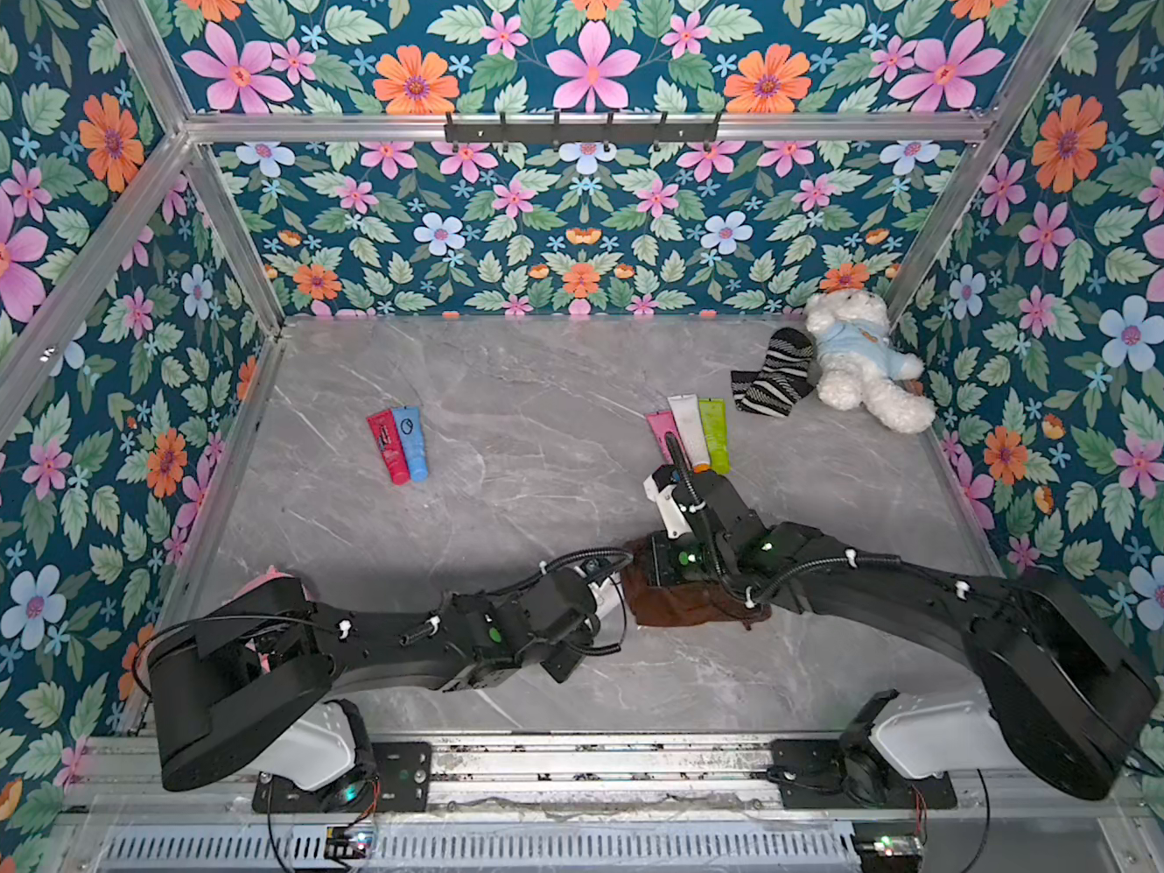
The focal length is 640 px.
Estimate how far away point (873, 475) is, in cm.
101.2
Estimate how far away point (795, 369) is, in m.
1.12
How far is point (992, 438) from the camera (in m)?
0.99
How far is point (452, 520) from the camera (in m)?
0.96
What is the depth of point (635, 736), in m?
0.79
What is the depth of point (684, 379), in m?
1.14
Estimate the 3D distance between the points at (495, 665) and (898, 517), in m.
0.69
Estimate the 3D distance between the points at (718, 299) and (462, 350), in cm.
49.7
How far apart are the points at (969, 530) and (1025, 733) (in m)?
0.65
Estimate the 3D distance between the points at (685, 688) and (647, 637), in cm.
7.6
